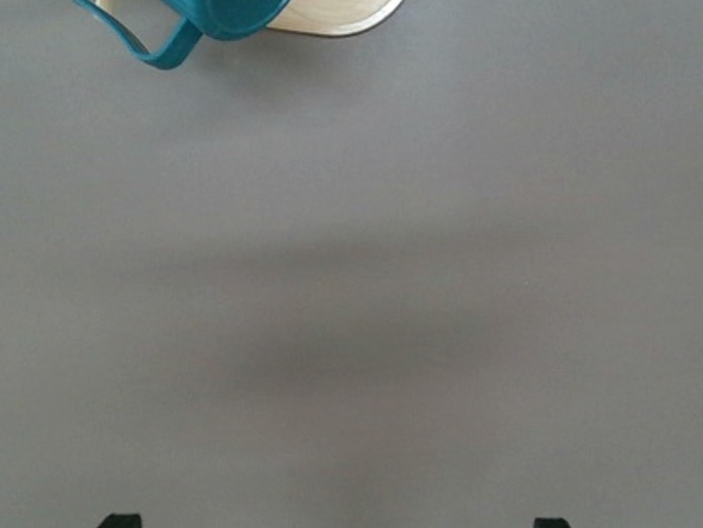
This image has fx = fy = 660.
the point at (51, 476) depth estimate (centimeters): 65
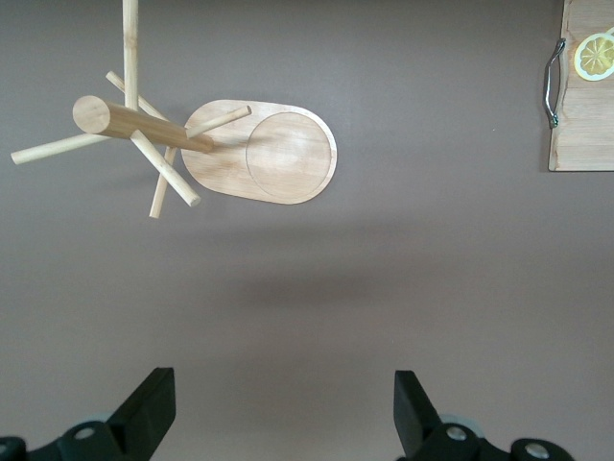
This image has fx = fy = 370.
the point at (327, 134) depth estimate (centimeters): 52
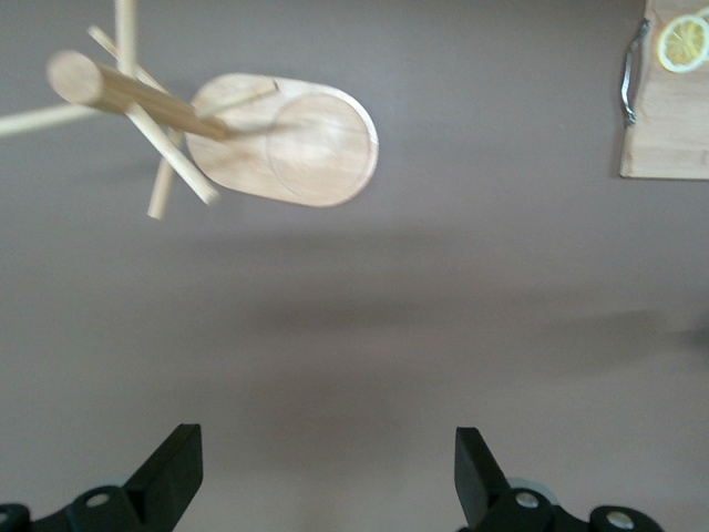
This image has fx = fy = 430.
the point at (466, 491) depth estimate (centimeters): 13
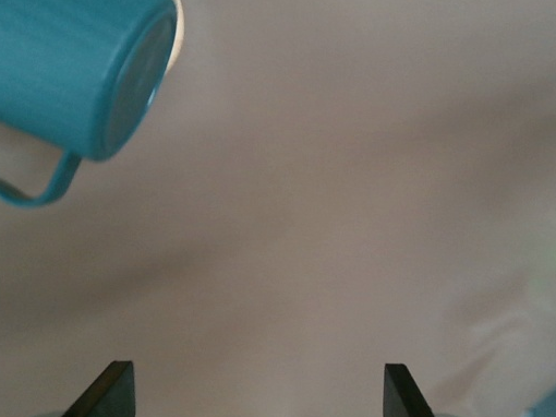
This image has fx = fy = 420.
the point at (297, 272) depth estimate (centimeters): 55
